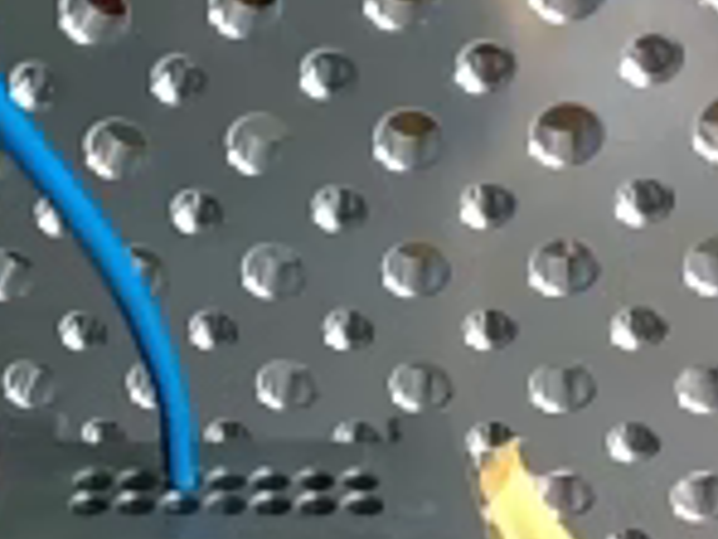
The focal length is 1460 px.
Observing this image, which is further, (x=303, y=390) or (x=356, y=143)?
(x=303, y=390)

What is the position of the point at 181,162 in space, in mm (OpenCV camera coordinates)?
(-24, -15, 200)

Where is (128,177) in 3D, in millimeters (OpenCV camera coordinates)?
(-32, -13, 202)

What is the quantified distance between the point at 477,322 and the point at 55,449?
0.329ft

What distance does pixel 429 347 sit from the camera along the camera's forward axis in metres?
0.213

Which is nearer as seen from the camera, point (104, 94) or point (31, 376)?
point (104, 94)

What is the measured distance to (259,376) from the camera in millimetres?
218

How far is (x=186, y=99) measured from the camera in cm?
19.6

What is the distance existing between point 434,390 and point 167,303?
4.2cm

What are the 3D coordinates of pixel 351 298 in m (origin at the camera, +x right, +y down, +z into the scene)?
(-0.001, 0.004, 0.210)

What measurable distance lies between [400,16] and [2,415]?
0.296 feet

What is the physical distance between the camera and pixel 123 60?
193mm

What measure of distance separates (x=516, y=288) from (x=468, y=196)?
0.050 feet

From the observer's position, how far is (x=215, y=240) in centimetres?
20.6

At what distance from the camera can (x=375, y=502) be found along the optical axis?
0.120m

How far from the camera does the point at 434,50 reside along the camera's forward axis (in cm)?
18.9

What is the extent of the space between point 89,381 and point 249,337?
0.027m

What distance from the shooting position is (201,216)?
0.208m

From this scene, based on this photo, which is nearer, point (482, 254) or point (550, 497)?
point (482, 254)

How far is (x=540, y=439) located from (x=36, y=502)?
0.117 metres

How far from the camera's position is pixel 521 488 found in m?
0.128
